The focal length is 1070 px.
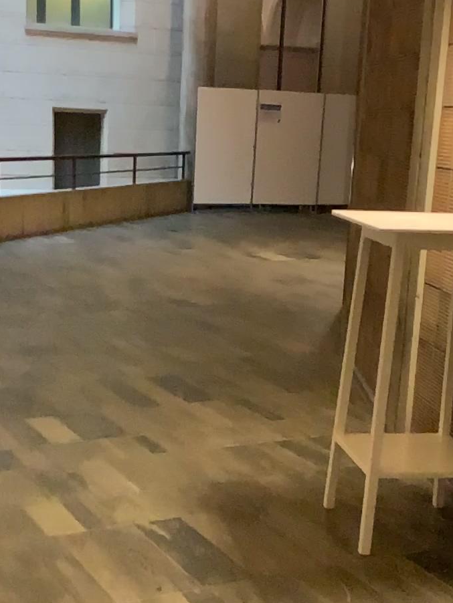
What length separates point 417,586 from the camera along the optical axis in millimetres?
3529

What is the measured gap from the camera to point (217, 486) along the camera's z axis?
4.39 metres

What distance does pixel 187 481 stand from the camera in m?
4.44

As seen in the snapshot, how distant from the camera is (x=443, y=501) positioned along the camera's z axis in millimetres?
4263
